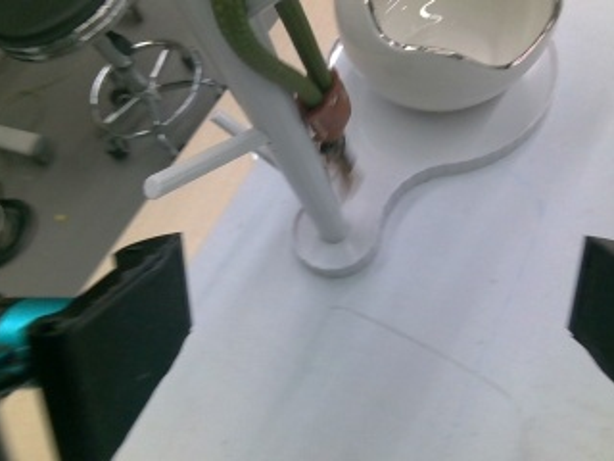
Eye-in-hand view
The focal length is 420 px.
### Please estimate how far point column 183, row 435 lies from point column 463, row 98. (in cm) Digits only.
26.8

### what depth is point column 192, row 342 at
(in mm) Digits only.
282

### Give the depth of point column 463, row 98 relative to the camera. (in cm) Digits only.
24.6

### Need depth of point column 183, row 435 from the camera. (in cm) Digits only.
26.1

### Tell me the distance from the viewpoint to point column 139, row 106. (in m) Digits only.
1.241

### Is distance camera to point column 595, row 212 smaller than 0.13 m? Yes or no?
No.

